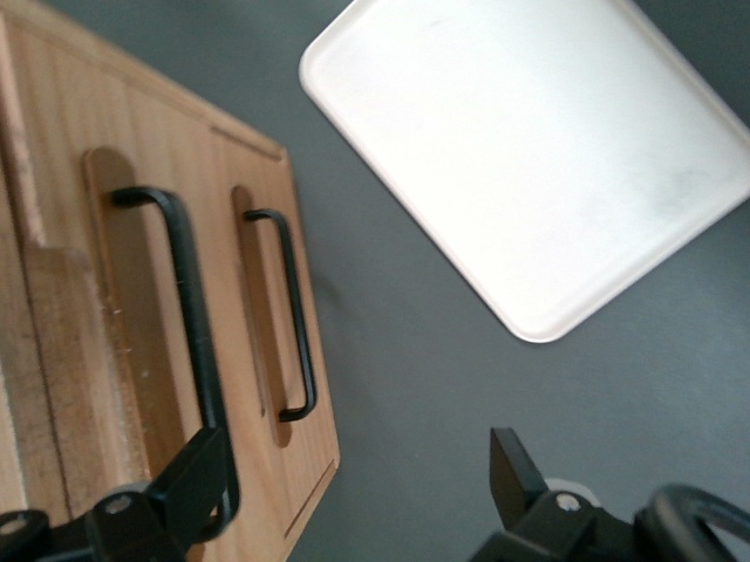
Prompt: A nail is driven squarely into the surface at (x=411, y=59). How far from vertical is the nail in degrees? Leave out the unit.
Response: 0

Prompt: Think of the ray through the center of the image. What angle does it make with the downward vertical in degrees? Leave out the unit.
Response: 12

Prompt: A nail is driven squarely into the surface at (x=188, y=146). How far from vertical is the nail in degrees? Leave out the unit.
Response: 88

